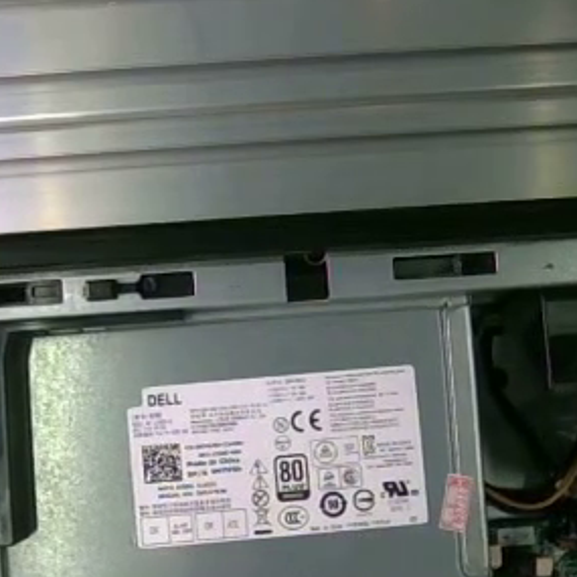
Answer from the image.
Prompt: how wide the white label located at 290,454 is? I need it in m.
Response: It's about 0.042 m across.

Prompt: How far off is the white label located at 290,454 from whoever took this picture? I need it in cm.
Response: It's 21.3 cm away.

